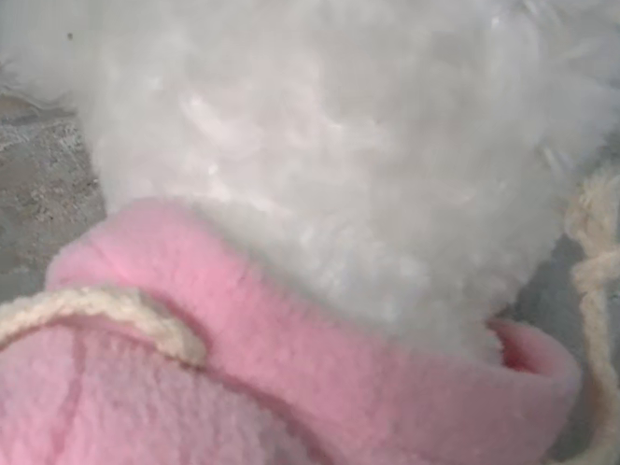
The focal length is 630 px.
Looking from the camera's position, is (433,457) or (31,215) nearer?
(433,457)

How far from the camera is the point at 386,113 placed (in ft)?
0.388

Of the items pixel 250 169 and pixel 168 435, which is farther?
pixel 250 169

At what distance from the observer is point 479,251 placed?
4.93 inches

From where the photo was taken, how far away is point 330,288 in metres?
0.111

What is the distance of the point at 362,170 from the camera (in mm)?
118

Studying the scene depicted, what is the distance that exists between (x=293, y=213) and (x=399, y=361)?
0.106 ft

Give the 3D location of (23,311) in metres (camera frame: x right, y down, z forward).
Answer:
(-0.042, 0.010, 0.087)

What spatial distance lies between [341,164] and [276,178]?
0.43 inches

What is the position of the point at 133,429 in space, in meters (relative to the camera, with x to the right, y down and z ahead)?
(-0.021, 0.022, 0.072)

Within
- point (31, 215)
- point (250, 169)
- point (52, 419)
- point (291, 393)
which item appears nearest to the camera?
point (52, 419)

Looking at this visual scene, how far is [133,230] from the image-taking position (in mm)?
100

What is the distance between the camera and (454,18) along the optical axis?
12.0 centimetres

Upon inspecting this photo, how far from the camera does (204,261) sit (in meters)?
0.096

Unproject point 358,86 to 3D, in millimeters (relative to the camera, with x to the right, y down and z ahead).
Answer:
(6, -22, 118)

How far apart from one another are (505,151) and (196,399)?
0.071 m

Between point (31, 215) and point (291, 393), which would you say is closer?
point (291, 393)

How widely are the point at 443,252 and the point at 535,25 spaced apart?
0.036 metres

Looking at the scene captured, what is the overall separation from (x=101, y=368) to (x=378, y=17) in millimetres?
74

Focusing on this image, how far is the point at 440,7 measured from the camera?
12.0 centimetres

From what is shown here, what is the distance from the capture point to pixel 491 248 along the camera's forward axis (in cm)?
12.6

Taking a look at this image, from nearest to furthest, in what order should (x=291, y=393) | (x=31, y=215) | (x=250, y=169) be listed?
1. (x=291, y=393)
2. (x=250, y=169)
3. (x=31, y=215)

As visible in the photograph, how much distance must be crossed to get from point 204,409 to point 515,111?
74 millimetres
